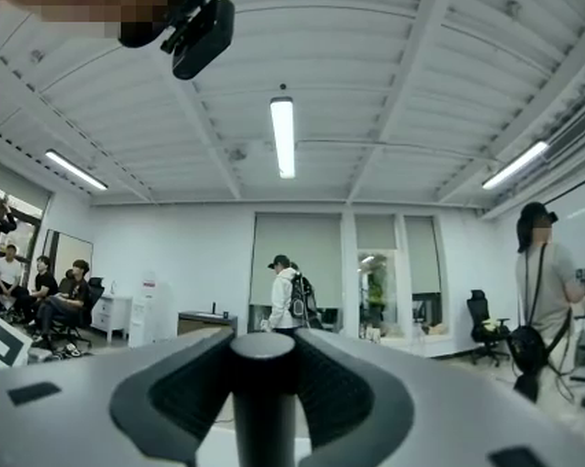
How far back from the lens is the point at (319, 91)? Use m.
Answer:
Roughly 1.67 m from the viewpoint.
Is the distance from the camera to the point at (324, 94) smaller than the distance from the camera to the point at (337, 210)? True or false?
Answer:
true
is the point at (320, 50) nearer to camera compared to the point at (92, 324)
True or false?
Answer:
true
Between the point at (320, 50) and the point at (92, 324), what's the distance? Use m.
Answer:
About 4.85 m, straight-line.
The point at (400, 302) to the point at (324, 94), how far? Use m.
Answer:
The distance is about 3.22 m.
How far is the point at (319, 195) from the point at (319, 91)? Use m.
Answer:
Straight line: 1.86 m.
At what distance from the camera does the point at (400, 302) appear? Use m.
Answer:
Approximately 3.23 m.
